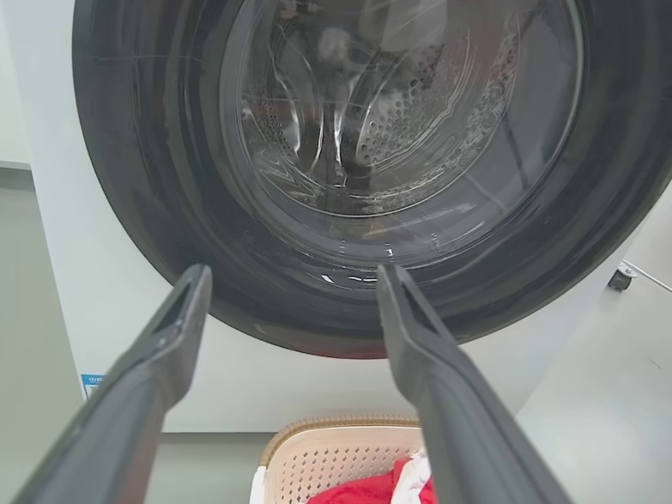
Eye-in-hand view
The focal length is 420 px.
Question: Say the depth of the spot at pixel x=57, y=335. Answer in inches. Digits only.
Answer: 24.3

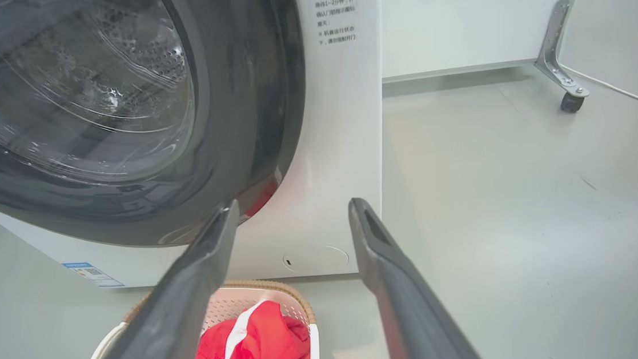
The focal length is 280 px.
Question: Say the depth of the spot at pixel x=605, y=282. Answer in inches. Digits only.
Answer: 18.2

